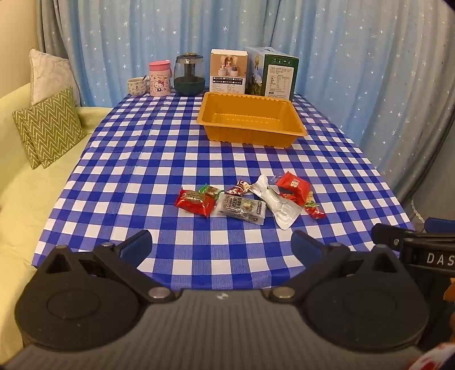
[request] Scrolling through this picture from its upper end, which of the pink tumbler or the red packet at pixel (195, 202) do you come across first? Answer in JSON.
[reply] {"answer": "the pink tumbler"}
[request] Pulling the cup toward the side edge of the photo it's closest to: right or left? Answer in JSON.
[reply] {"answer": "left"}
[request] Which of the red packet at pixel (195, 202) or the pink tumbler would a compact lightbox more easily hold for photographing? Answer in JSON.
[reply] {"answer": "the red packet"}
[request] Claim one says the pink tumbler is the smaller object; claim two says the red packet at pixel (195, 202) is the smaller object. Which is wrong, claim one or claim two? Answer in JSON.
[reply] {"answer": "claim one"}
[request] Would the red packet at pixel (195, 202) need a longer hook than the cup to pull it in to the camera? Answer in JSON.
[reply] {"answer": "no"}
